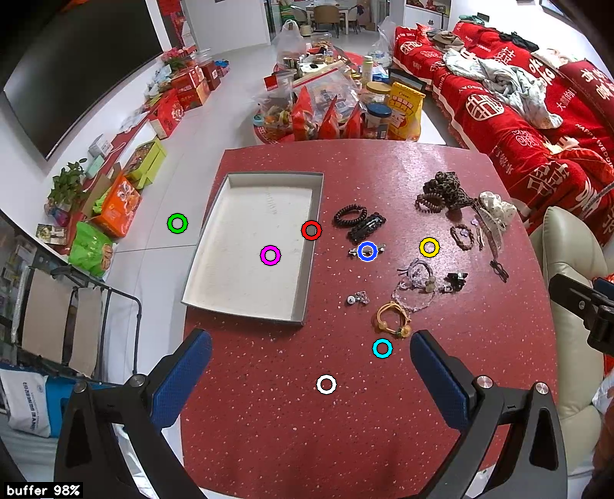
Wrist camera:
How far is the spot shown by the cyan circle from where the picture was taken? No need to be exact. 13 in
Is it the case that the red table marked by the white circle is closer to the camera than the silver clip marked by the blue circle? yes
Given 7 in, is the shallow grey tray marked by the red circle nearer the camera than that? no
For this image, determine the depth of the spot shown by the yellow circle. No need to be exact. 16 in
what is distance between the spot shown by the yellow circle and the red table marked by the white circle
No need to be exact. 12 in
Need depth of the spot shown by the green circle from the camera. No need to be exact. 47 in
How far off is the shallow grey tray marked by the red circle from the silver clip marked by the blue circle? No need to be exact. 4 in
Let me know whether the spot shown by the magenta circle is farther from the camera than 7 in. yes
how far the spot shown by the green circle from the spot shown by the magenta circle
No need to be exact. 41 in
